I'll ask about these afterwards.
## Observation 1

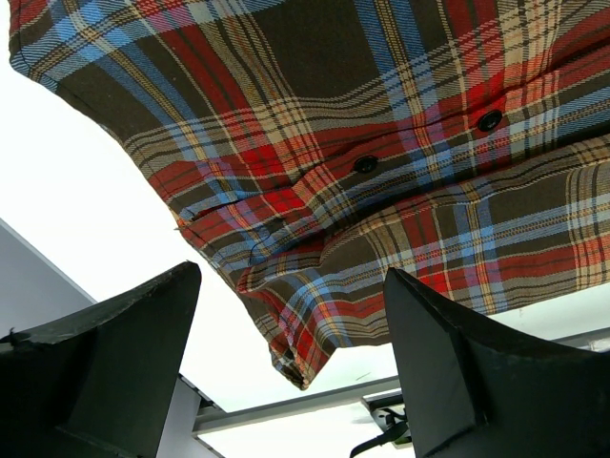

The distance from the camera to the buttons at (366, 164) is 207 mm.
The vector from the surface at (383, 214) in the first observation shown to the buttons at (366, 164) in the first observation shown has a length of 29 mm.
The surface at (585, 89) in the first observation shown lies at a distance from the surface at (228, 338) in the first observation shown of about 294 mm.
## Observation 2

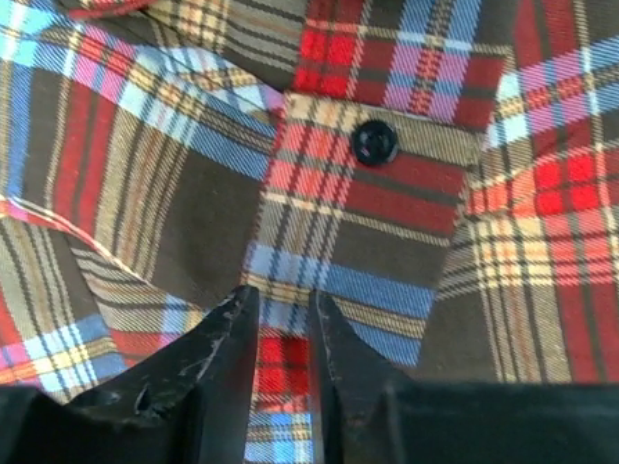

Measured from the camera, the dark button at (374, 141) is 147 mm away.
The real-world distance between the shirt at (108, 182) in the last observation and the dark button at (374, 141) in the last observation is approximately 76 mm.
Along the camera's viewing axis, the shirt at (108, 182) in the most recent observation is 154 mm out.
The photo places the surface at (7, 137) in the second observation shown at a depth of 160 mm.
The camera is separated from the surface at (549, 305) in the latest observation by 170 mm.
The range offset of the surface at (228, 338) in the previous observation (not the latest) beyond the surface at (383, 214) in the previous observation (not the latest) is 110 mm.
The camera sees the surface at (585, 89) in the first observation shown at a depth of 182 mm.
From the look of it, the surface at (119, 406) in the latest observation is 69 mm from the camera.
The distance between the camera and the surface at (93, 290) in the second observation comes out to 182 mm.
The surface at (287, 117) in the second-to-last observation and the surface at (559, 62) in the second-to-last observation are 133 mm apart.
